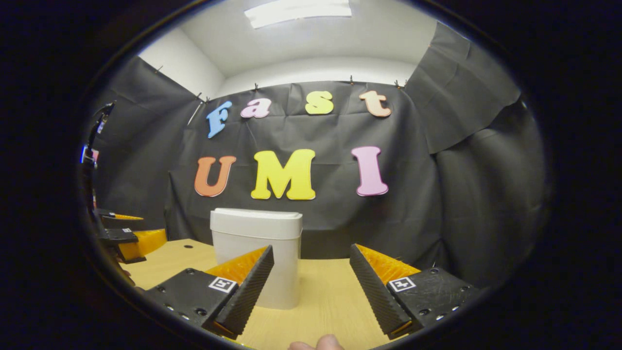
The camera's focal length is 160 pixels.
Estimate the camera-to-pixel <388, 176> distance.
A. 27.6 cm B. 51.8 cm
B.
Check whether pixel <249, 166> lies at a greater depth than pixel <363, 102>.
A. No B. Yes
B.
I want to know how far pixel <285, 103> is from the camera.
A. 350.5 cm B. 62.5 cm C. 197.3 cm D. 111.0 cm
B.
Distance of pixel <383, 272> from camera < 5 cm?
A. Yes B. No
B.
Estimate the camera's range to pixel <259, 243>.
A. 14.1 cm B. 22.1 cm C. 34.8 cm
B.
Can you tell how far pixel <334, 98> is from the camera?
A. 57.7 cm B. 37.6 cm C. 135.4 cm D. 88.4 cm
A.
